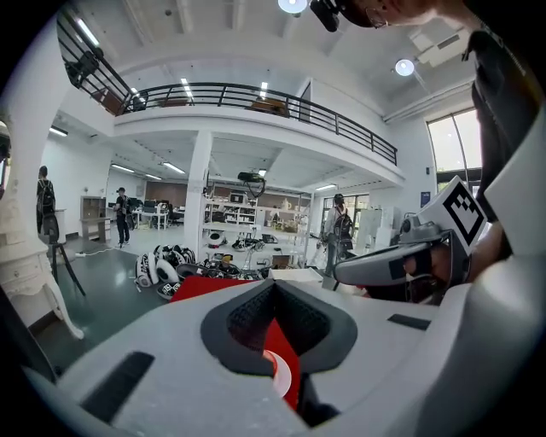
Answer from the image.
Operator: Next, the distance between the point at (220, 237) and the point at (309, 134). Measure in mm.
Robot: around 2586 millimeters
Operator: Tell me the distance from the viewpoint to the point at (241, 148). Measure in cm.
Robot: around 301.2 centimeters
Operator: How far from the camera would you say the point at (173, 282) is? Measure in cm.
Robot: around 121.5 centimeters
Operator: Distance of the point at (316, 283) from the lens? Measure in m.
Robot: around 0.562 meters
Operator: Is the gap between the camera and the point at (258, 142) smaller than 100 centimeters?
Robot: nope
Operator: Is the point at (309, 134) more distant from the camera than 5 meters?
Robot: nope
